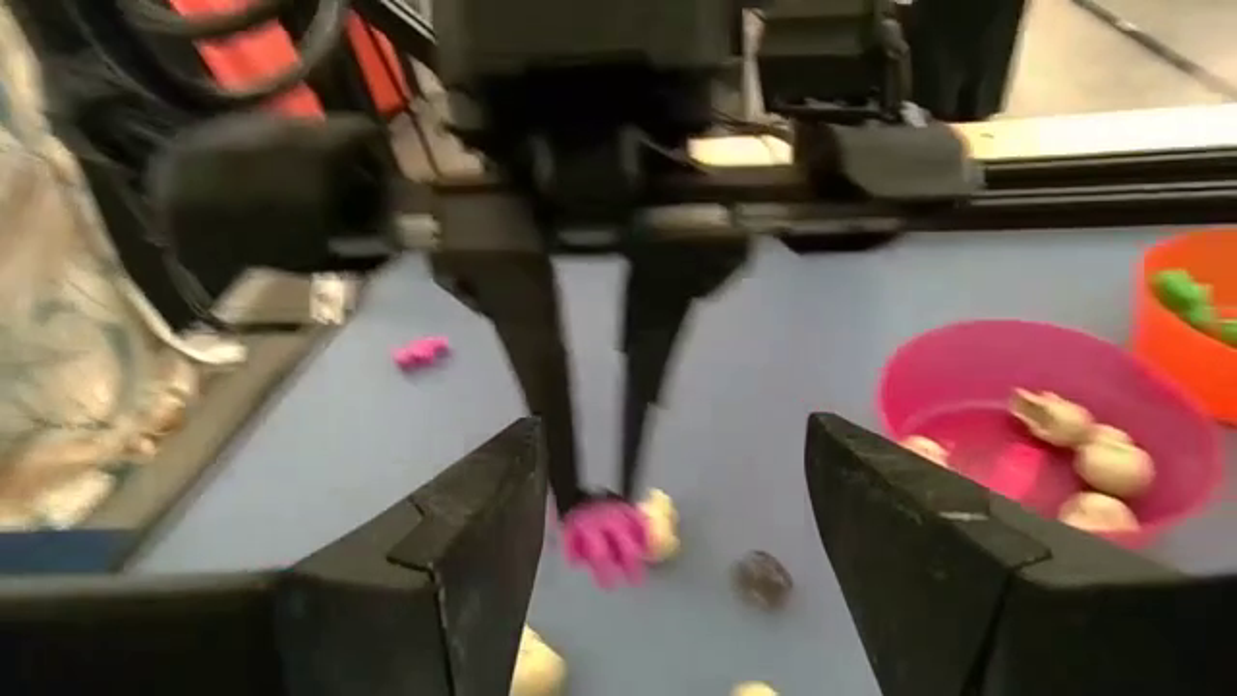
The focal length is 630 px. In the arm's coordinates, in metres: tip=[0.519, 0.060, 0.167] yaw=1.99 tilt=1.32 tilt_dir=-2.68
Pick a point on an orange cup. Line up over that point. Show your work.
Orange cup: pixel (1195, 360)
Spot straight below the gripper: below the picture
Error right in the picture ~ 0.231 m
Error up in the picture ~ 0.148 m
Picture right, in the arm's axes = (cos(yaw), sin(yaw)) = (cos(1.99), sin(1.99)) = (-0.407, 0.913)
Picture up, in the arm's axes = (-sin(yaw), cos(yaw)) = (-0.913, -0.407)
Move = error right * picture right + error up * picture up = 0.231 * (-0.407, 0.913) + 0.148 * (-0.913, -0.407) = (-0.229, 0.151) m
Goal = tip + move = (0.519, 0.060) + (-0.229, 0.151) = (0.290, 0.211) m
Length of the move = sqrt((-0.229)**2 + 0.151**2) = 0.274 m
Lined up to begin with (within 0.02 m)? 0.274 >= 0.02, so no
